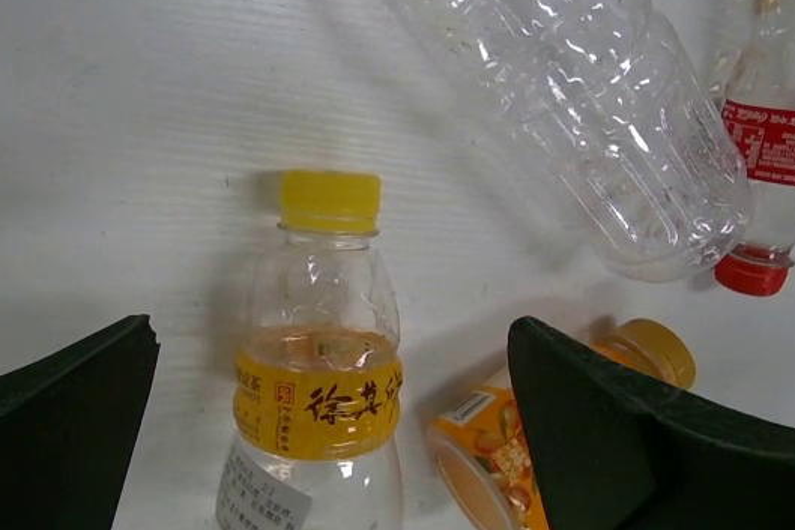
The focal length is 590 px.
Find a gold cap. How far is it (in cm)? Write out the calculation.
Pixel: (323, 201)
Opposite edges: (281, 200), (379, 204)
Size in the image = √((379 - 281)² + (204 - 200)²) = 98 px
True size ≈ 3.2 cm
Distance from the camera = focal length · true size / size in the image = 590 · 3.2 / 98 = 19.3 cm
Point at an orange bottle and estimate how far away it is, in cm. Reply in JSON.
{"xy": [477, 442], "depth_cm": 22.5}
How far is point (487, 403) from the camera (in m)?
0.237
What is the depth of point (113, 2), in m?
0.172
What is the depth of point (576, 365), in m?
0.105
